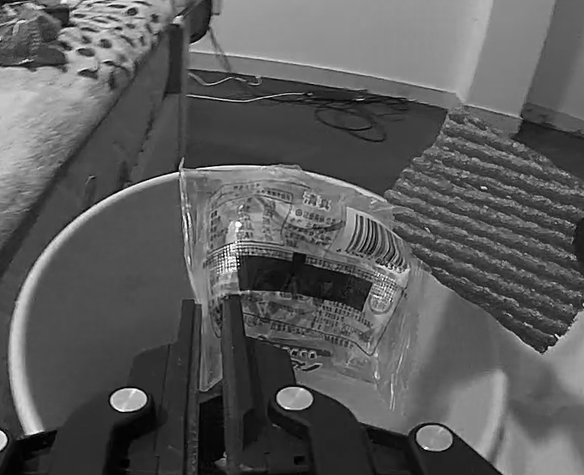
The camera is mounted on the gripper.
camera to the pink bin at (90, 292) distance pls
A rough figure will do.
It's about 22 cm away.
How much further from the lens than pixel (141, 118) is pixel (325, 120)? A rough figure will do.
Pixel (325, 120) is farther by 88 cm.
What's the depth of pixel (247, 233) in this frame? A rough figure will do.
Depth: 13 cm.
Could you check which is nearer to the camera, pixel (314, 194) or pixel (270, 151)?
Looks like pixel (314, 194).
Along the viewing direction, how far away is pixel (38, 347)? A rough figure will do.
Close to 17 cm.
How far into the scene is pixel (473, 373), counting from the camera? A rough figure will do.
Roughly 20 cm from the viewpoint.
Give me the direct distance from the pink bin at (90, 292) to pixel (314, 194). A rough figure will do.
The distance is about 14 cm.
